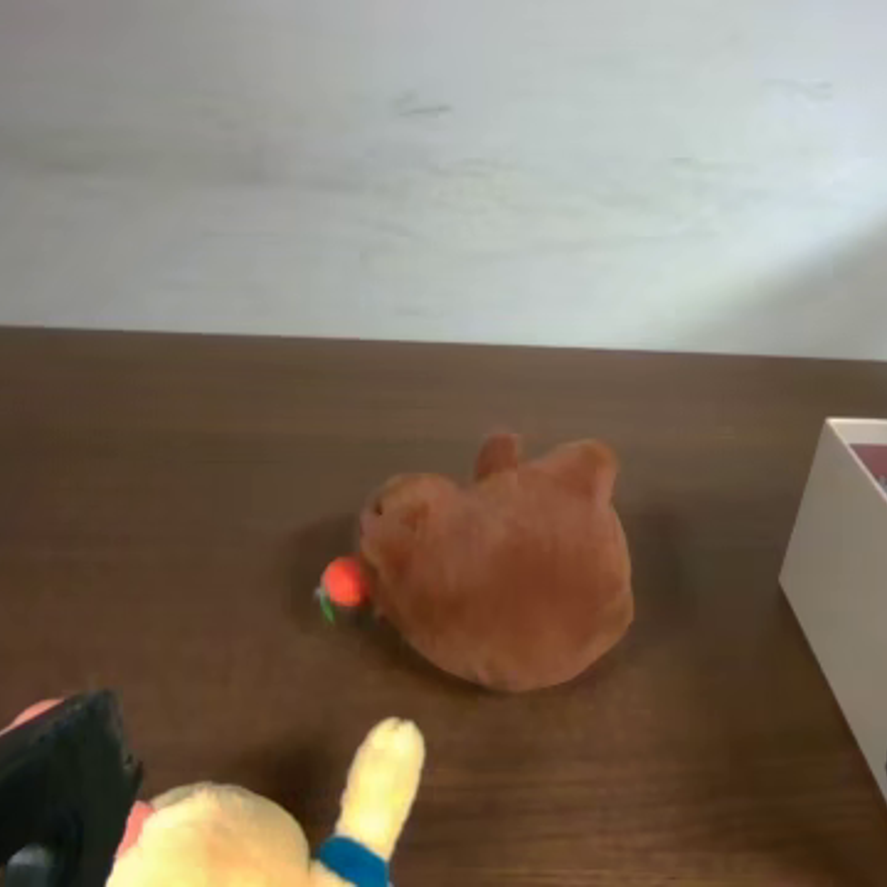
Input: Would the NumPy slice img[:, :img.shape[1] // 2] include the yellow plush toy?
Output: Yes
Input: Is it true that the yellow plush toy is anywhere but the left half of the image?
Output: No
Input: Would it be incorrect to say the brown plush animal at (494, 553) sits farther from the lens than the yellow plush toy?
Output: No
Input: In a top-to-bottom list of what's in the photo, would the yellow plush toy be placed ahead of the brown plush animal?
Output: No
Input: In a depth image where larger numbers mean farther from the camera, which would have the smaller value, the yellow plush toy or the brown plush animal?
Output: The yellow plush toy
